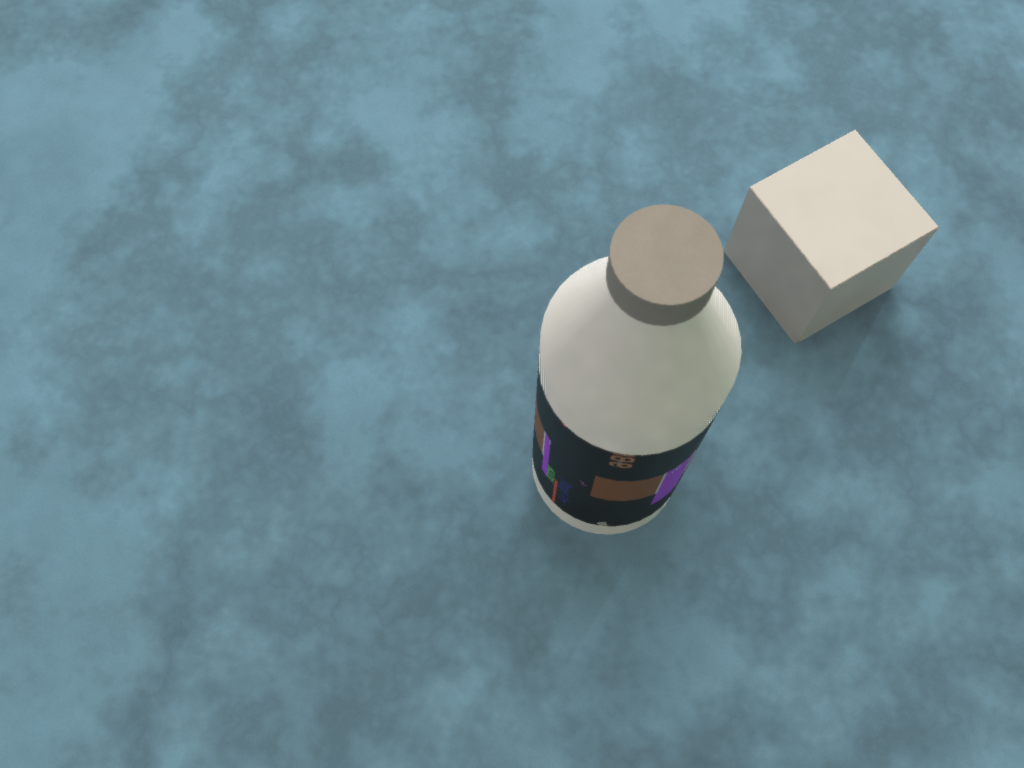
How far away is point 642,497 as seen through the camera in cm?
38.0

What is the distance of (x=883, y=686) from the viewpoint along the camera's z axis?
0.410 metres

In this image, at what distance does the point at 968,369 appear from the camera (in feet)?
1.512

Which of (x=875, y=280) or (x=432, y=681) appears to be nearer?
(x=432, y=681)

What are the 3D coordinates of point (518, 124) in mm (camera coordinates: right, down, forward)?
(3, -130, 509)

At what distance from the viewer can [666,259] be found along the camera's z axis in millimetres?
268

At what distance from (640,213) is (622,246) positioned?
1.1 centimetres

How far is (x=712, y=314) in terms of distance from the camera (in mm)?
294

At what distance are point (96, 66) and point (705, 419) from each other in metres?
0.384

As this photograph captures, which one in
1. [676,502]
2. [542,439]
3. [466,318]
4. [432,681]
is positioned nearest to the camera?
[542,439]

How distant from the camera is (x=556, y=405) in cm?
32.5

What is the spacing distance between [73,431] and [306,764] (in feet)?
0.585

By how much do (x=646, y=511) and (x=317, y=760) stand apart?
163 mm

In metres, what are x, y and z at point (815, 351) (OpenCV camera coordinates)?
(0.139, -0.015, 0.464)

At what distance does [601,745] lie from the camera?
1.319 feet

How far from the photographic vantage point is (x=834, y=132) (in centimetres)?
50.7

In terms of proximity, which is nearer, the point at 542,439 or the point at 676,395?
the point at 676,395
